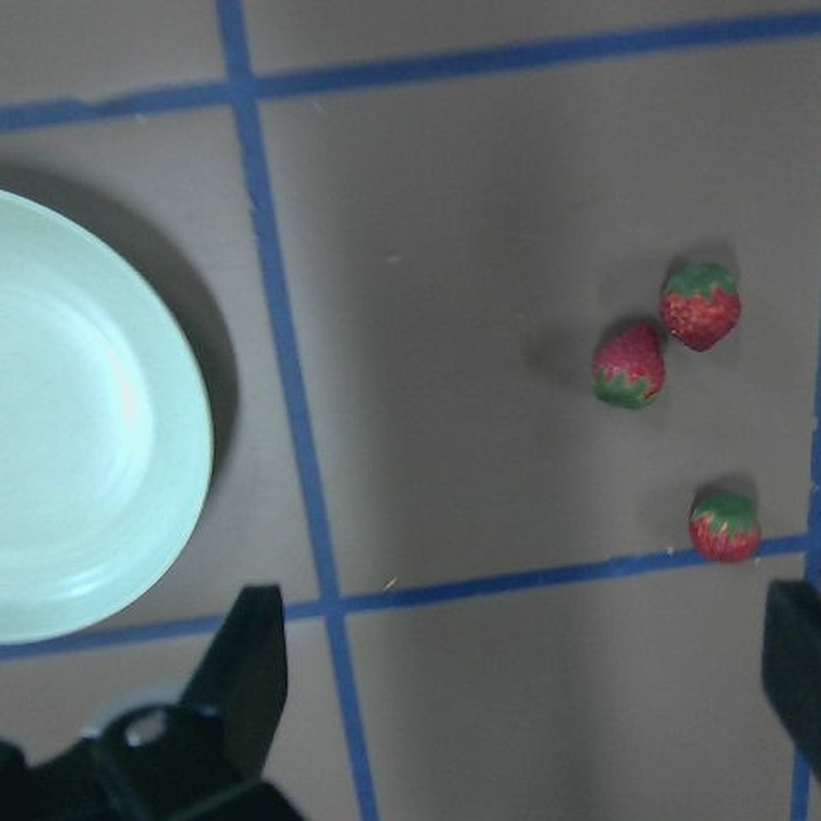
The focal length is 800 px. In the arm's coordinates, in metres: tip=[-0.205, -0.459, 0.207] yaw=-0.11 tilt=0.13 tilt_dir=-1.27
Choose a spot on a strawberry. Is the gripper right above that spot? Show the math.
Strawberry: pixel (700, 303)
Spot straight below the gripper: (477, 351)
Gap right in the picture ≈ 0.087 m
Gap up in the picture ≈ 0.024 m
Picture right, in the arm's axes = (cos(yaw), sin(yaw)) = (cos(-0.11), sin(-0.11)) = (0.994, -0.110)
Picture up, in the arm's axes = (-sin(yaw), cos(yaw)) = (0.110, 0.994)
Move = gap right × picture right + gap up × picture up = 0.087 × (0.994, -0.110) + 0.024 × (0.110, 0.994) = (0.089, 0.014) m
Goal = tip + move = (-0.205, -0.459) + (0.089, 0.014) = (-0.116, -0.445) m
Length of the move = √(0.089² + 0.014²) = 0.090 m
Lined up (within 0.02 m)? 0.090 ≥ 0.02, so no
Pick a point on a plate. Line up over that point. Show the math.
Plate: pixel (59, 419)
Spot straight below the gripper: (477, 351)
Gap right in the picture ≈ -0.180 m
Gap up in the picture ≈ -0.023 m
Picture right, in the arm's axes = (cos(yaw), sin(yaw)) = (cos(-0.11), sin(-0.11)) = (0.994, -0.110)
Picture up, in the arm's axes = (-sin(yaw), cos(yaw)) = (0.110, 0.994)
Move = gap right × picture right + gap up × picture up = -0.180 × (0.994, -0.110) + (-0.023) × (0.110, 0.994) = (-0.181, -0.003) m
Goal = tip + move = (-0.205, -0.459) + (-0.181, -0.003) = (-0.386, -0.462) m
Length of the move = √((-0.181)² + (-0.003)²) = 0.181 m
Lined up already (within 0.02 m)? 0.181 ≥ 0.02, so no
